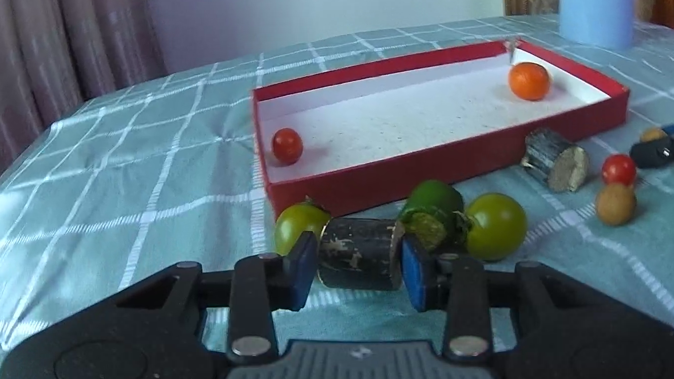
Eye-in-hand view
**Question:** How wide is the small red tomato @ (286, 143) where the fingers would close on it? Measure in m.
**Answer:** Around 0.023 m.

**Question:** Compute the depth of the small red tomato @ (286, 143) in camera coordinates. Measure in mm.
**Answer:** Around 273 mm.

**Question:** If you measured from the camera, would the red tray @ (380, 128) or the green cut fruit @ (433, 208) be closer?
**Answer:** The green cut fruit.

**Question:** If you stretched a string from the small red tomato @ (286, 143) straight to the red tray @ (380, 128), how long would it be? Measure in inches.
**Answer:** Around 3.4 in.

